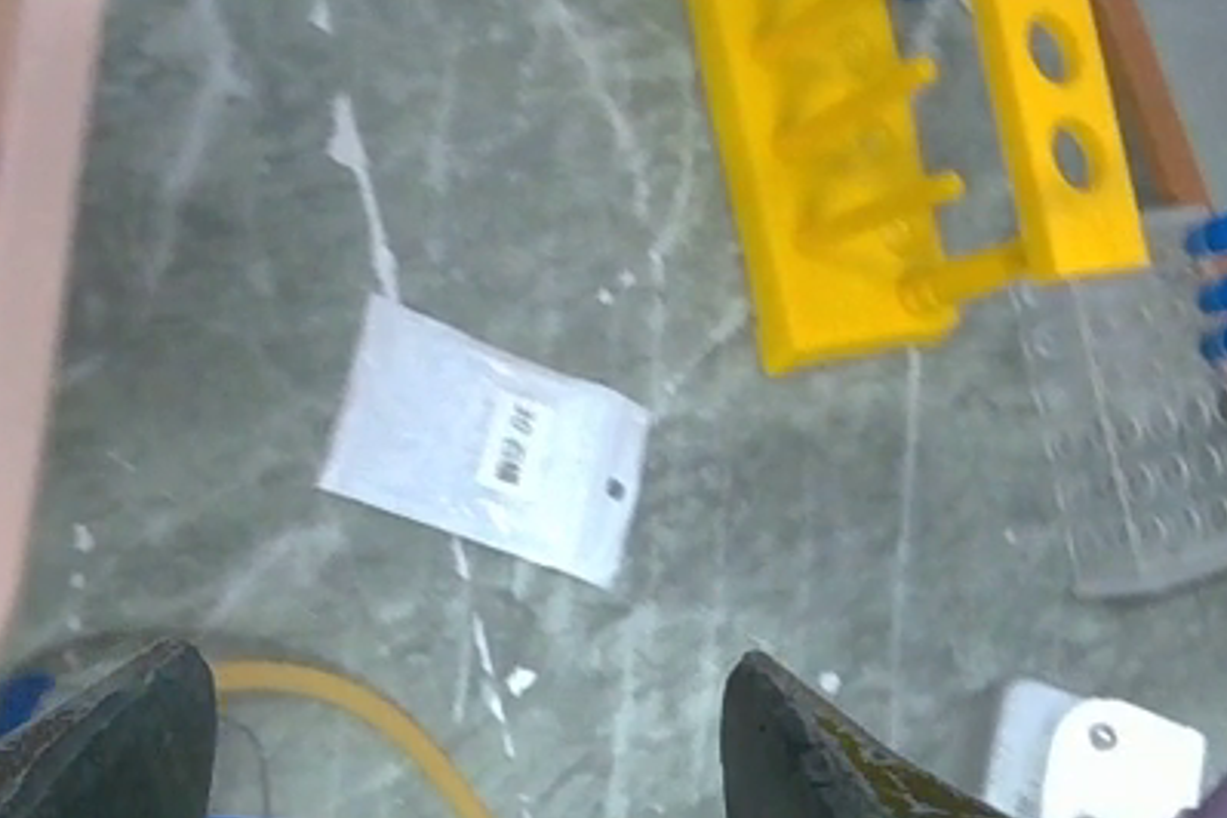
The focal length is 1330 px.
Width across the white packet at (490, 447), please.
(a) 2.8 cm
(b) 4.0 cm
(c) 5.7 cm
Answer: (c) 5.7 cm
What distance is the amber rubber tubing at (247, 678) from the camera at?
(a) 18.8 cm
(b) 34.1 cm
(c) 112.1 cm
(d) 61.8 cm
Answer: (b) 34.1 cm
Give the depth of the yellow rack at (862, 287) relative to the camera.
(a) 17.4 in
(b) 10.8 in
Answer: (a) 17.4 in
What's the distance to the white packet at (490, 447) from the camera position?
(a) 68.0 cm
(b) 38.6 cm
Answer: (b) 38.6 cm
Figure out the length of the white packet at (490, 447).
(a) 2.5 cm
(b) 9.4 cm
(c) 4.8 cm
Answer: (b) 9.4 cm
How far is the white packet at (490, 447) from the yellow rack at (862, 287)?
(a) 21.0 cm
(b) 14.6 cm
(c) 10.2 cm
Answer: (b) 14.6 cm
